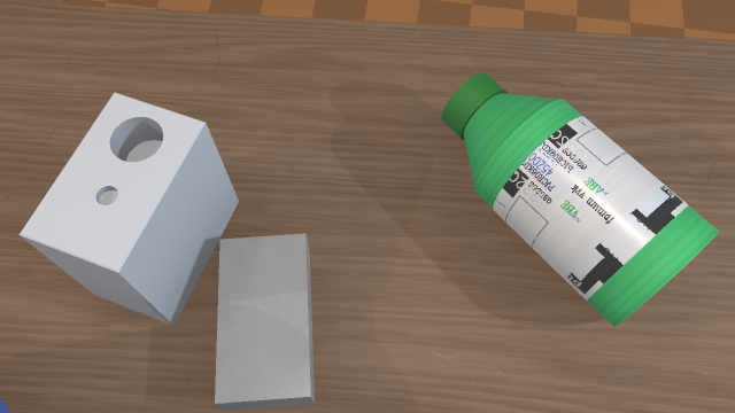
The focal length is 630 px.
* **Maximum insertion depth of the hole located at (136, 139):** 0.017 m
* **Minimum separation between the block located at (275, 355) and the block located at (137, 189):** 0.008 m
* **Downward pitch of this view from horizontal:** 64 degrees
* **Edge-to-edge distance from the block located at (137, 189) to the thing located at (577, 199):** 0.102 m
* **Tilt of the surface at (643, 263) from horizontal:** 32 degrees
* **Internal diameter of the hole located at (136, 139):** 0.020 m
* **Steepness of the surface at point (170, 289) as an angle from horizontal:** 90 degrees
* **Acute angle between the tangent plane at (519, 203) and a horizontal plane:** 68 degrees
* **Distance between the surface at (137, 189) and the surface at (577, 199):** 0.168 m
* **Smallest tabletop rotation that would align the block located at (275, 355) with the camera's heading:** 4 degrees
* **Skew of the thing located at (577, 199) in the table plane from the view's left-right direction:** 50 degrees
